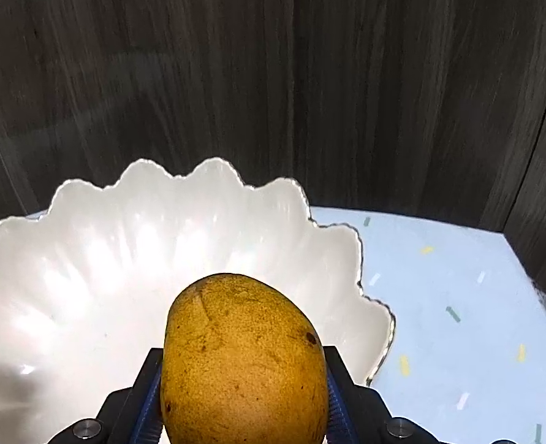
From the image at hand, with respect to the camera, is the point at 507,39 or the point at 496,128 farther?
the point at 496,128

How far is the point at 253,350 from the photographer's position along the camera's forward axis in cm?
8.9

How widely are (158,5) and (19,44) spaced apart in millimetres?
171

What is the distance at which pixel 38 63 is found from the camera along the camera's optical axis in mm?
347

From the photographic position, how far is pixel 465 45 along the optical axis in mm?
309

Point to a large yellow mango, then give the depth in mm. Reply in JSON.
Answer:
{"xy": [244, 387], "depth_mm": 81}

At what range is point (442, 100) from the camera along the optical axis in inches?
14.25

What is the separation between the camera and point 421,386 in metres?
0.213

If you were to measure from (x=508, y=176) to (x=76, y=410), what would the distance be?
41.7 cm

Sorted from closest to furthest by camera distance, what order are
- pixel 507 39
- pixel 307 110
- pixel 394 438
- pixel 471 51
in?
pixel 394 438
pixel 507 39
pixel 471 51
pixel 307 110

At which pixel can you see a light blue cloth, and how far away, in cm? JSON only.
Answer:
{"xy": [451, 301], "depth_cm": 26.5}

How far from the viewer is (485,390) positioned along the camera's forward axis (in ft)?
0.672

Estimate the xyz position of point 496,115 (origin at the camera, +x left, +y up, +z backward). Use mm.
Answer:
(-218, 108, -313)

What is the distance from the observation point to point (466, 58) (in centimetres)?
31.6

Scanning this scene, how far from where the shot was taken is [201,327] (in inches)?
3.79

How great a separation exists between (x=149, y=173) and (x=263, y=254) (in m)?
0.111

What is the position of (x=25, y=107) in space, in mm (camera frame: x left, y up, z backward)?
(287, 144, -364)

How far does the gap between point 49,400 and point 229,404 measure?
0.190m

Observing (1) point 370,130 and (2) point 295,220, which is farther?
(1) point 370,130
